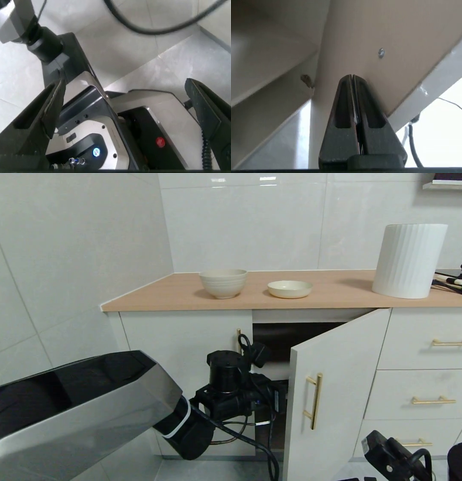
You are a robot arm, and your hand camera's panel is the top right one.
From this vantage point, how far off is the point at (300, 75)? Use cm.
62.6 centimetres
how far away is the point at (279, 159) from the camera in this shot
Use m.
0.636 metres
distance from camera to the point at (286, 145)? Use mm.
680 millimetres
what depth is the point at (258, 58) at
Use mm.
410 millimetres
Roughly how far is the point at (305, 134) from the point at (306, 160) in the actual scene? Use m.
0.116 metres
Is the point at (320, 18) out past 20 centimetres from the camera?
yes
